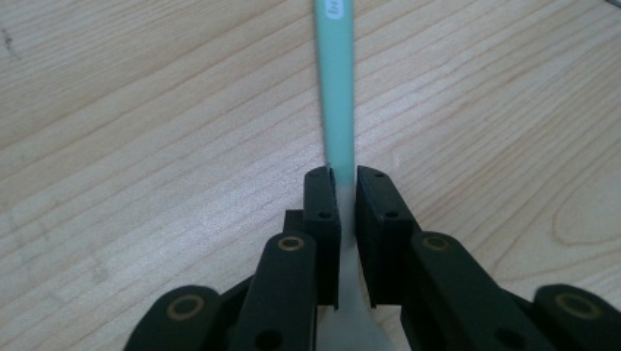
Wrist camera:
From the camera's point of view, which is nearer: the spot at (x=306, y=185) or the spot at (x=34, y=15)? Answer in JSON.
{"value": "spot at (x=306, y=185)"}
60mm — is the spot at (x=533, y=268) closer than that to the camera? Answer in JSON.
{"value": false}
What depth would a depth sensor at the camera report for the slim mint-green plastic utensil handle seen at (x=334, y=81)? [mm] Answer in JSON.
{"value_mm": 102}
